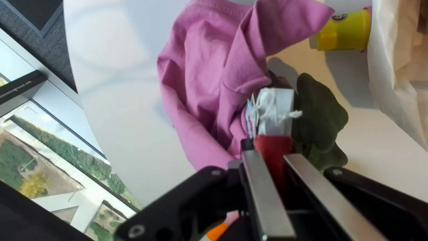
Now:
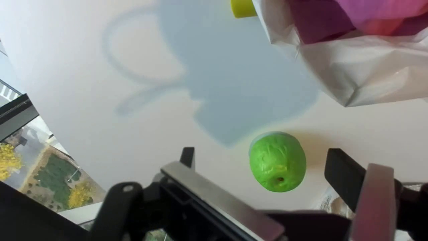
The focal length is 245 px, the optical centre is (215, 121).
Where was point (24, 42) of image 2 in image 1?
[92, 47]
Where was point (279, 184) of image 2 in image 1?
hidden
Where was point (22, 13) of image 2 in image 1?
[100, 21]
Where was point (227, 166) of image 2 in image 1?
hidden
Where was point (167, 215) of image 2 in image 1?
on the gripper
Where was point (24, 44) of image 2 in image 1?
[92, 49]
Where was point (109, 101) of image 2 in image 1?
[165, 112]
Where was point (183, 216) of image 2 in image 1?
on the gripper
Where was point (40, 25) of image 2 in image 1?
[115, 35]
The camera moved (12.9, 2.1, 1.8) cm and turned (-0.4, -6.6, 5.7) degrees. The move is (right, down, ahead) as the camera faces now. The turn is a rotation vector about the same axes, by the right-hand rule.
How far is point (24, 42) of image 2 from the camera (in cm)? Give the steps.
Same point in image 1: (92, 47)
Lens distortion: small
With the camera's turn undone = (92, 47) rotated by (0.4, 6.6, -5.7) degrees = (119, 60)
Shift in x = 119 - 24 = 95 px
Pixels from centre = 119 - 215 = -96 px
Depth = (focal length * move right - pixels from centre * move ahead) / shift = (245 * 12.9 - (-96) * 1.8) / 95 = (3160.5 - (-172.8)) / 95 = 3333.3 / 95 = 35.1 cm
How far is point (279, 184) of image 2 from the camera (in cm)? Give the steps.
Same point in image 1: hidden, so can't triangulate
Estimated depth ≈ 33.8 cm
